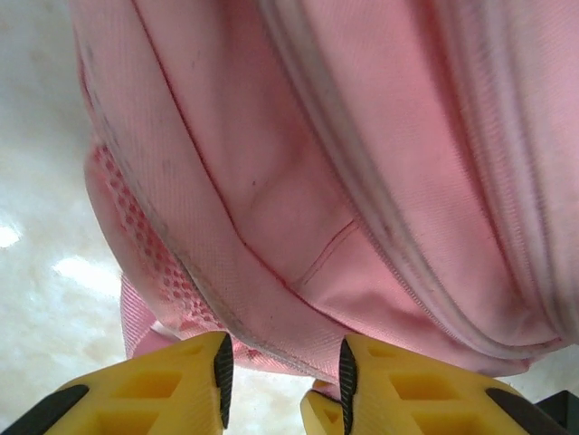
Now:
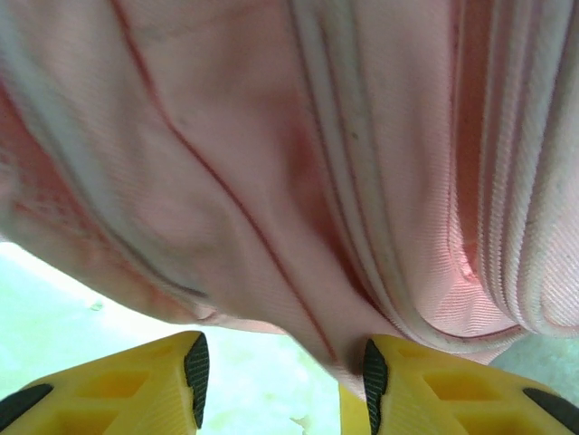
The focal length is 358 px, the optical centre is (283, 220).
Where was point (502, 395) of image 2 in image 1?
on the gripper
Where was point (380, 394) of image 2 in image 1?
on the gripper
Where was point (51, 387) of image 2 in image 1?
on the gripper
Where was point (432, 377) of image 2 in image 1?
on the gripper
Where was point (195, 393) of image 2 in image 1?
on the gripper
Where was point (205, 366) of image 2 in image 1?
on the gripper
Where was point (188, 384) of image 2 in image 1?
on the gripper
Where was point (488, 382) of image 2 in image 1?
on the gripper
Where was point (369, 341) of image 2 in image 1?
on the gripper
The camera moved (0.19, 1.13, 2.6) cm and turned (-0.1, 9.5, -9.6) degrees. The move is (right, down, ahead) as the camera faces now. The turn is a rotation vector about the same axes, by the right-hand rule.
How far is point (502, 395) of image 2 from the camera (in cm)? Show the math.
In image 1: it moves with the camera, so can't triangulate
Depth ≈ 6.2 cm
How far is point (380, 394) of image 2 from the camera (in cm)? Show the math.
In image 1: it moves with the camera, so can't triangulate
Depth ≈ 8.0 cm
